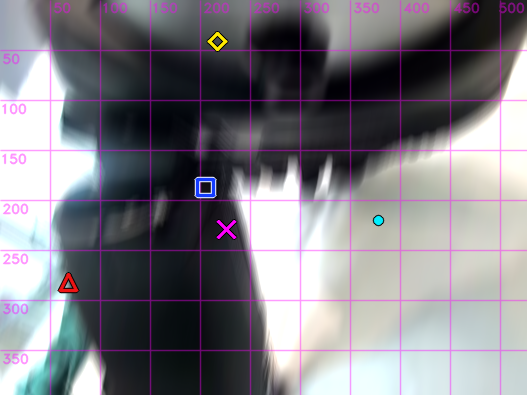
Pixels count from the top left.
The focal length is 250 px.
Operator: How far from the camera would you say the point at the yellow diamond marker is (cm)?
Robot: approx. 4.4 centimeters
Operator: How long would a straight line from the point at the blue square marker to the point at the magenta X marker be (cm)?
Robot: approx. 1.3 centimeters
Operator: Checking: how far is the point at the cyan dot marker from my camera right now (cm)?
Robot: approx. 15.8 centimeters
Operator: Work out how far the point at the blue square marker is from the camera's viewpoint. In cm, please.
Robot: approx. 6.2 centimeters
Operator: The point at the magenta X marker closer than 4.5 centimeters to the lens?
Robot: nope
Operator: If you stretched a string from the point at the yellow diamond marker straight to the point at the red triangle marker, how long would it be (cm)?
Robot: approx. 5.6 centimeters
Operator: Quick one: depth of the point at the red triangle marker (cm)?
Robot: approx. 5.1 centimeters
